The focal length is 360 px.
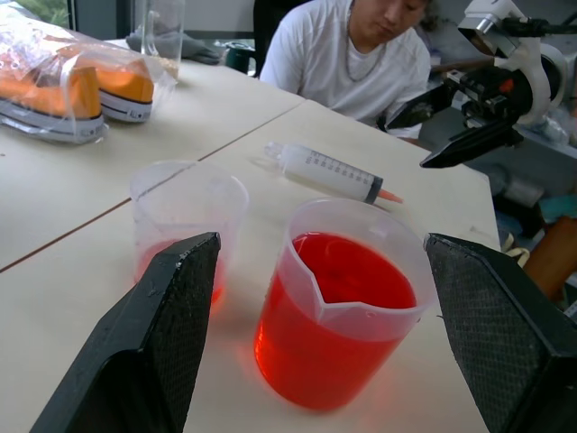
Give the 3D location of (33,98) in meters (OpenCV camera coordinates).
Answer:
(-0.259, -0.124, 0.357)

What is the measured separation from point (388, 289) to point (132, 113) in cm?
36.5

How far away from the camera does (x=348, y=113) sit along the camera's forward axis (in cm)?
102.8

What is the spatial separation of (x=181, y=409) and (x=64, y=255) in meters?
0.24

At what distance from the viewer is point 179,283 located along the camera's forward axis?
71 mm

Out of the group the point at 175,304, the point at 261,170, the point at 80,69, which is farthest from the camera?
the point at 261,170

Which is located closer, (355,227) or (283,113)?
(355,227)

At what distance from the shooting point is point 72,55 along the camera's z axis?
0.36m

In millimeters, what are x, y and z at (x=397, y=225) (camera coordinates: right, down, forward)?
(71, 4, 231)

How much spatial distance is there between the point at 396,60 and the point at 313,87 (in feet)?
0.77

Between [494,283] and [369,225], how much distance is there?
0.563ft

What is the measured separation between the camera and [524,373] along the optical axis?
0.06m

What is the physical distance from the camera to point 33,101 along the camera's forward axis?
35.7 centimetres

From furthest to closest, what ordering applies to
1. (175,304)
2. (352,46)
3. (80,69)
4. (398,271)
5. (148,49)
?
(352,46)
(148,49)
(80,69)
(398,271)
(175,304)

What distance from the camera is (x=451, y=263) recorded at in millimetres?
85

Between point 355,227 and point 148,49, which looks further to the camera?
point 148,49

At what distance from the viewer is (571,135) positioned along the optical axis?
1283mm

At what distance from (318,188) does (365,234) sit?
216mm

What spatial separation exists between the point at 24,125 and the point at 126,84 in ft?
0.38

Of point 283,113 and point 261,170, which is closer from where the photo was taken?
point 261,170

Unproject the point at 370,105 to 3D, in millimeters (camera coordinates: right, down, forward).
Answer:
(236, -328, 1022)

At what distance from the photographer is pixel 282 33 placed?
3.078 ft

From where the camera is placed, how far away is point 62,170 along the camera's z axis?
0.34 metres
